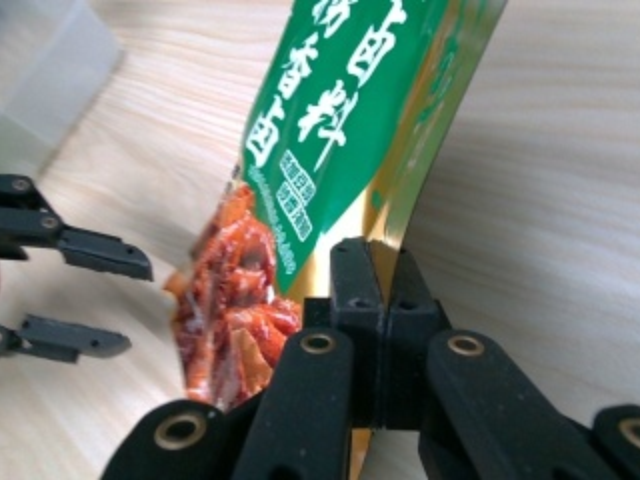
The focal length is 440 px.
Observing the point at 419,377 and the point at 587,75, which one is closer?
the point at 419,377

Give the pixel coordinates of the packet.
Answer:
(341,111)

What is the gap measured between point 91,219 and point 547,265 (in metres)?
0.282

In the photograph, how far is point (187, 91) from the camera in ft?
1.029

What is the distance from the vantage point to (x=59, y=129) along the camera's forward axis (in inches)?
13.90

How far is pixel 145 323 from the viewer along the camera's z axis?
0.239 m

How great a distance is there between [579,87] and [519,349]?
0.377ft

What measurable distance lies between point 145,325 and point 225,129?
128 millimetres

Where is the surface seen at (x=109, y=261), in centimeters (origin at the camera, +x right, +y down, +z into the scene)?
(-9.3, 0.9, 19.2)

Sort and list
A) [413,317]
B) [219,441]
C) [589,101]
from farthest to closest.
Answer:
1. [589,101]
2. [413,317]
3. [219,441]

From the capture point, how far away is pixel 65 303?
277 millimetres

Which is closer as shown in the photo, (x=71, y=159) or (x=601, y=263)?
(x=601, y=263)

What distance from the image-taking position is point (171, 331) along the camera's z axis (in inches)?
8.97

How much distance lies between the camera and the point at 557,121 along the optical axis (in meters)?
0.181

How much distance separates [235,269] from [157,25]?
303mm

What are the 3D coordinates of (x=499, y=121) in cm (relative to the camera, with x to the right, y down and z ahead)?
(8.0, -5.3, 19.3)

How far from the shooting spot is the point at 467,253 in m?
0.175

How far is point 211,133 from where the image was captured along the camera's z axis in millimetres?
281
